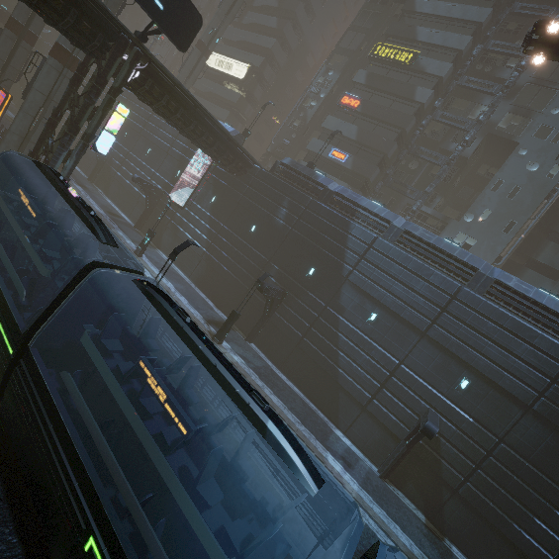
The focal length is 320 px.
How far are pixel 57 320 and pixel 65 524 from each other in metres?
4.43

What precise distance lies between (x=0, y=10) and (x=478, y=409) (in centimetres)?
7868

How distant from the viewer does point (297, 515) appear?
11112 mm

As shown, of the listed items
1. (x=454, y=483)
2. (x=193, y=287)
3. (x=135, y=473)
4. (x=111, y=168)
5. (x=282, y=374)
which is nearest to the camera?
(x=135, y=473)

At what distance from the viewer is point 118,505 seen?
647 centimetres

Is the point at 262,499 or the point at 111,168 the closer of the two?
the point at 262,499

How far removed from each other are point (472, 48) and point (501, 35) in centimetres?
270

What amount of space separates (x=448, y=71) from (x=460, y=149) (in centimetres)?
851

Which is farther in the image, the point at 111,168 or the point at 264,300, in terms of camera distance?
the point at 111,168

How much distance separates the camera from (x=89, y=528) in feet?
19.8

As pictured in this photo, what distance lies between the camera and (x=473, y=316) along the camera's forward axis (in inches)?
751

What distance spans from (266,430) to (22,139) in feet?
94.6

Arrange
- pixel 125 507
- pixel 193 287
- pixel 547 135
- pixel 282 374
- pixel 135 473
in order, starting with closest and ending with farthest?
pixel 125 507 → pixel 135 473 → pixel 282 374 → pixel 193 287 → pixel 547 135

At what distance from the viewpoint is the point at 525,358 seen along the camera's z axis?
17.8 metres

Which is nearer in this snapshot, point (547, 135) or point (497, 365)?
point (497, 365)

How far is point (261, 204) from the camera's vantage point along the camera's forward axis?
26719 millimetres

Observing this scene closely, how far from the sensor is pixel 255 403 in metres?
6.27

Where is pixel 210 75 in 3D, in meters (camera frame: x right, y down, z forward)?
(-11.44, -33.46, 50.36)

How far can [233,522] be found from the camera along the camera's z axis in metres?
5.64

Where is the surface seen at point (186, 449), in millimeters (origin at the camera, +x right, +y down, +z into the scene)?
(-2068, 3739, 7011)

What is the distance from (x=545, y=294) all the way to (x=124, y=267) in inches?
859

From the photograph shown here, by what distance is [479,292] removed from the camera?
19512 mm

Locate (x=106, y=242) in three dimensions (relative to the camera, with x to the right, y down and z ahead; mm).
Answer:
(-5174, -1103, 9163)
